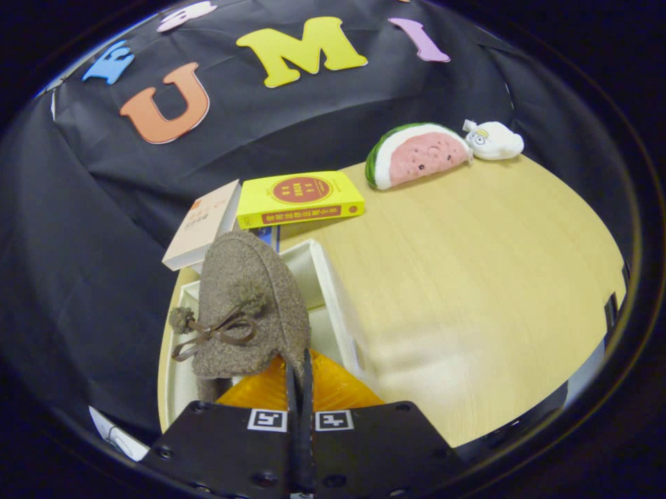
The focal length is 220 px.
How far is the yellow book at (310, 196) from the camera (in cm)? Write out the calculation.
Actual size ≈ 26.2 cm
Opposite edges: (238, 205), (357, 191)
Size in the image = √((357 − 238)² + (205 − 191)²) = 120 px
Depth = focal length × actual size / size in the image = 220 × 26.2 / 120 = 48.0 cm
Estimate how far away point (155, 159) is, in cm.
59.3
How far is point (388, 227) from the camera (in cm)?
43.3
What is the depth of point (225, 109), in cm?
52.8
